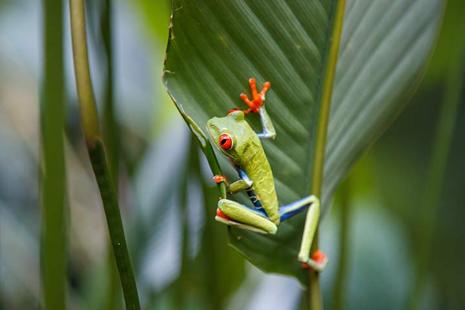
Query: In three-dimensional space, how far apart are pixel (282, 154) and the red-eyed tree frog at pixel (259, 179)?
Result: 0.015 m
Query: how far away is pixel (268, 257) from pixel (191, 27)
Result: 0.110 m
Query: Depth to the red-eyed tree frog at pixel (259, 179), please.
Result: 0.297 m
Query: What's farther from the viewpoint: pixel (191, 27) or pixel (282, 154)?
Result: pixel (282, 154)
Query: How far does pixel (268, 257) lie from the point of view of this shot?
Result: 0.299 m
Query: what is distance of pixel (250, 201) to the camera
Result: 0.307 m
